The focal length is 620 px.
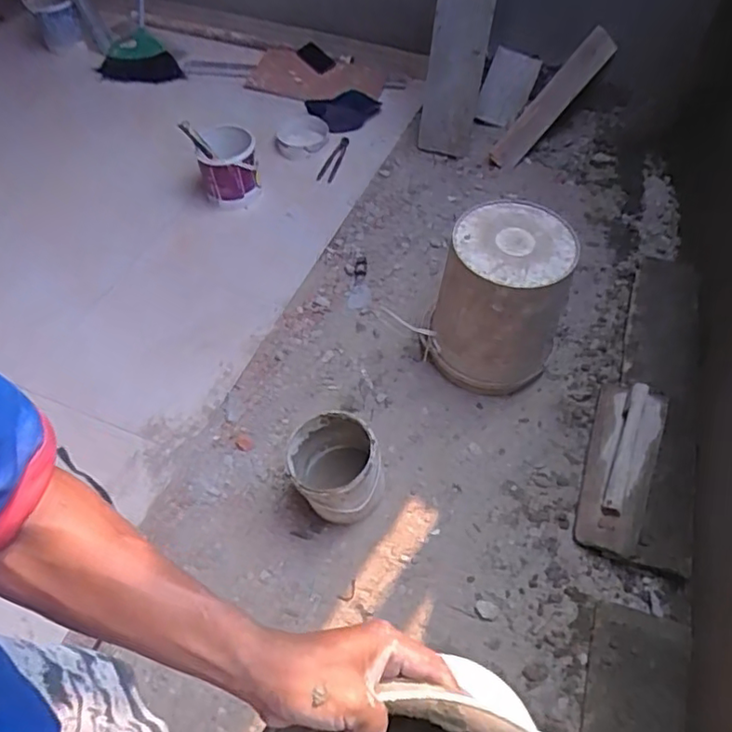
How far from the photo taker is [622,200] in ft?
5.504

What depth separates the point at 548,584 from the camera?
119.4cm

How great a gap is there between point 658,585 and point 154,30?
237.9cm

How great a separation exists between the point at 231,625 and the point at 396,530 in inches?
35.62

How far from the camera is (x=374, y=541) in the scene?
1.270m

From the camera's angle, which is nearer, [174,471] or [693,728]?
[693,728]

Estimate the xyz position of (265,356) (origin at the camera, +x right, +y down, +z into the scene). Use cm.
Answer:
(-25.0, -2.3, 155.9)

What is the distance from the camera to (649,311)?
1.481 meters

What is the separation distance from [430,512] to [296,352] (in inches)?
21.06

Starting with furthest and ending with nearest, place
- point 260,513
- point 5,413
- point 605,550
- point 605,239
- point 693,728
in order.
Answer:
point 605,239 → point 260,513 → point 605,550 → point 693,728 → point 5,413

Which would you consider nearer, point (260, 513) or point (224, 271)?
point (260, 513)

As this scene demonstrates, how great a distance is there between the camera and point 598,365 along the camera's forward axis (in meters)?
1.441

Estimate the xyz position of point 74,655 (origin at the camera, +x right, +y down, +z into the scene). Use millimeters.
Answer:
(-303, 301, 656)

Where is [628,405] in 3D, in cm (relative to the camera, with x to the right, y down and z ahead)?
(58.0, 8.6, 135.5)

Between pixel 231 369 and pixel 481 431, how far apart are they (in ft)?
2.035

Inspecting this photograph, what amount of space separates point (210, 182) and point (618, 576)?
4.650 ft

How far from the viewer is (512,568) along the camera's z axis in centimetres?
121.5

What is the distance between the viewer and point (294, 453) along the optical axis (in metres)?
1.264

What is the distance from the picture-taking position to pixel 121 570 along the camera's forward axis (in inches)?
15.68

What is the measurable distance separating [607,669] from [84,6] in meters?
2.442

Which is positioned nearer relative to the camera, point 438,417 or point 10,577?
point 10,577

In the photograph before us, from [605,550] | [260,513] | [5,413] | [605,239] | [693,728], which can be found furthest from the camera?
[605,239]

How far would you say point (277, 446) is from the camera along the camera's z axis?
1425 millimetres
